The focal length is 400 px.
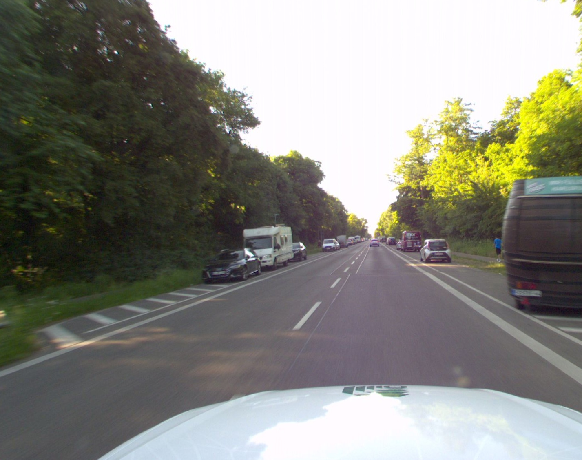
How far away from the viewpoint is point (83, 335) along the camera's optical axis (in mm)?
8396

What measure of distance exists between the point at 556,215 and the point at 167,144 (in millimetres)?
16598

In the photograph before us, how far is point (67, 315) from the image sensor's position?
1126 cm

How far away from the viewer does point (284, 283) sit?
1514 cm

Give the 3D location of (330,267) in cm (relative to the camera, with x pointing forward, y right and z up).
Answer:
(2186, 237, -207)

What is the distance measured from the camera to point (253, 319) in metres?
8.26

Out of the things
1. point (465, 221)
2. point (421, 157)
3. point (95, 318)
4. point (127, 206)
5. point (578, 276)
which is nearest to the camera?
point (578, 276)

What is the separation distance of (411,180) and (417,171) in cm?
458

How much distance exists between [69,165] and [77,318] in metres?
7.23

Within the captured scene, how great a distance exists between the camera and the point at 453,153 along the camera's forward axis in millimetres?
52173

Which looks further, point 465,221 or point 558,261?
point 465,221

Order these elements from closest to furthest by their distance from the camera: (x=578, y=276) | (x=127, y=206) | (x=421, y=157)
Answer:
1. (x=578, y=276)
2. (x=127, y=206)
3. (x=421, y=157)

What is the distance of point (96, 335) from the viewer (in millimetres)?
8160

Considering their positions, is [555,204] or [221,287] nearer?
[555,204]

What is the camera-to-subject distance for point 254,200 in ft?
124

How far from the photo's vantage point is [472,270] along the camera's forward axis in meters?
16.6

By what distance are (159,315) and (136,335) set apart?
235 centimetres

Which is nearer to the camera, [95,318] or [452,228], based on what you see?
[95,318]

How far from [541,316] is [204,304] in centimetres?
831

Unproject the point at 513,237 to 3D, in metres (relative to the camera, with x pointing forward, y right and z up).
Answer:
(7.21, 4.46, -0.15)

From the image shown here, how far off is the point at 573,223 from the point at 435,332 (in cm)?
333

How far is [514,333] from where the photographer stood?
18.2 feet

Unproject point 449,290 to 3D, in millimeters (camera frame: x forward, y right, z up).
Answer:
(10396, 4444, -1688)
